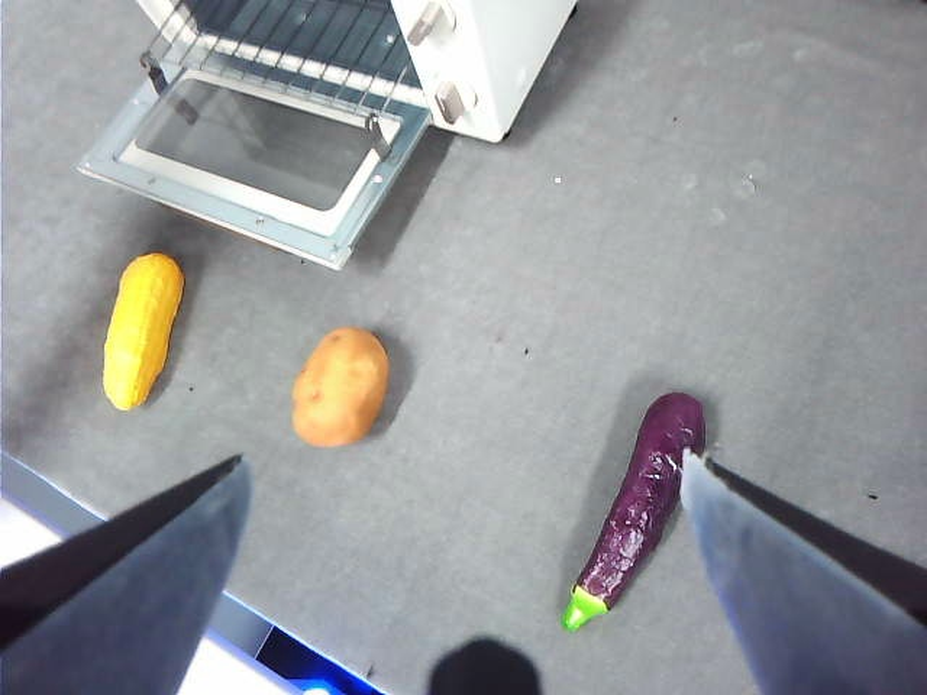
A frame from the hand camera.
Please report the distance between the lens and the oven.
around 457 mm
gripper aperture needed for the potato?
around 67 mm
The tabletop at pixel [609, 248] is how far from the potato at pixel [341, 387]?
around 235 mm
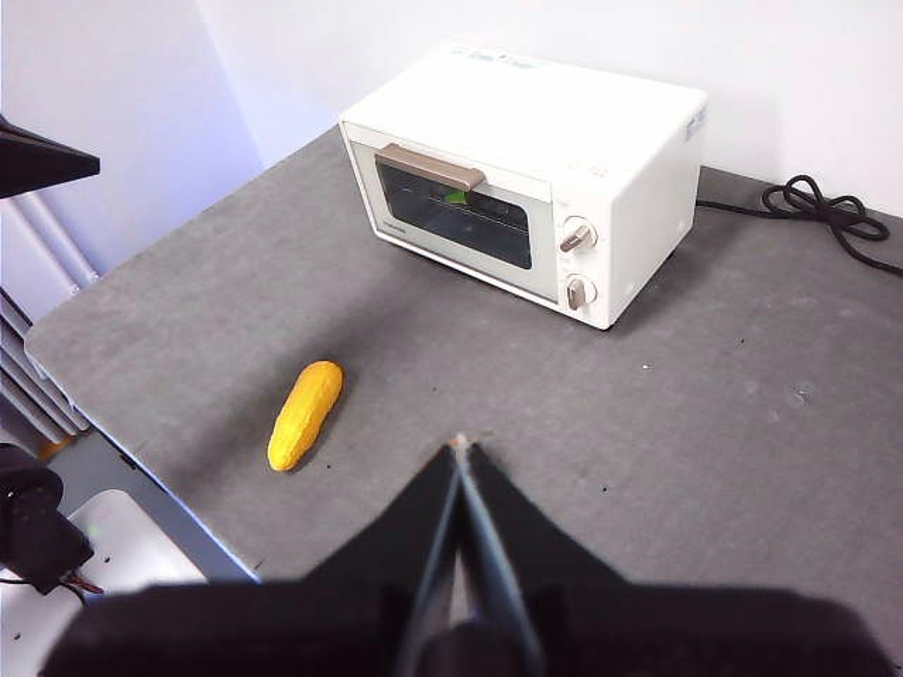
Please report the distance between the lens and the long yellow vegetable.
around 663 mm
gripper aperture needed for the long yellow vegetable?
around 47 mm
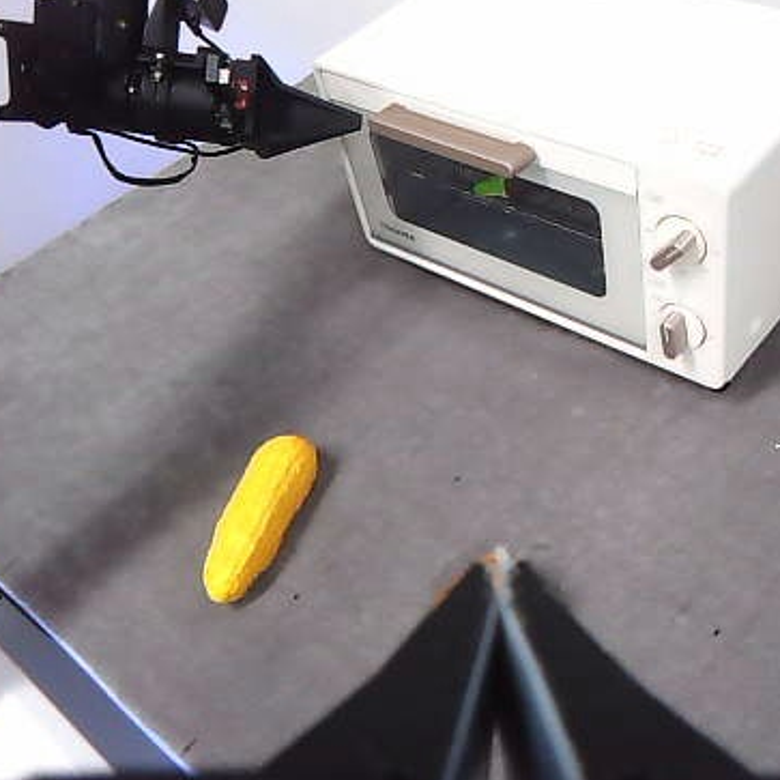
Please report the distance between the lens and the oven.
around 637 mm
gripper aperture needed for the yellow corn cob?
around 47 mm
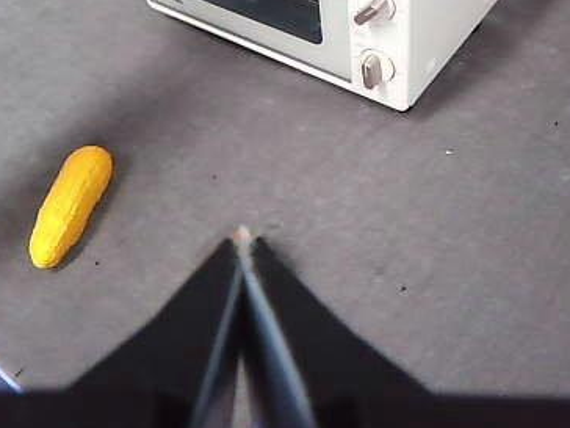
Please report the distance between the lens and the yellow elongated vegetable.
around 663 mm
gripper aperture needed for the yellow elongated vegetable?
around 47 mm
